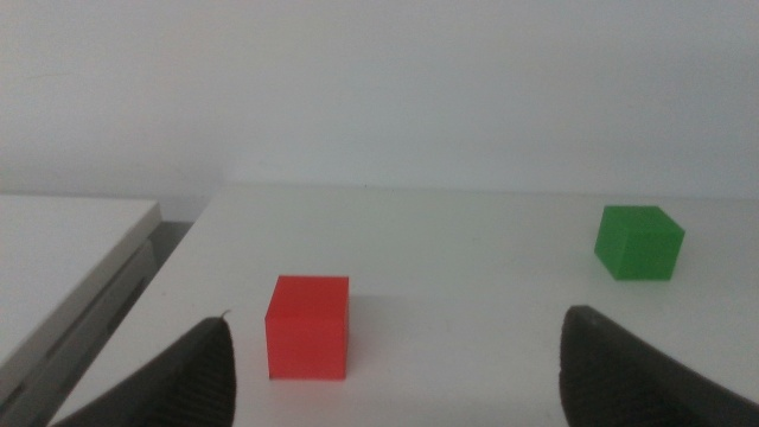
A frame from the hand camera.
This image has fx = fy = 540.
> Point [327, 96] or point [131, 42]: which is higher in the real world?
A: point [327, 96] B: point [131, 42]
B
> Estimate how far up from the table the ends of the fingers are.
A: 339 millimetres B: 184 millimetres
B
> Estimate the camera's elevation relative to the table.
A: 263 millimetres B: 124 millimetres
A
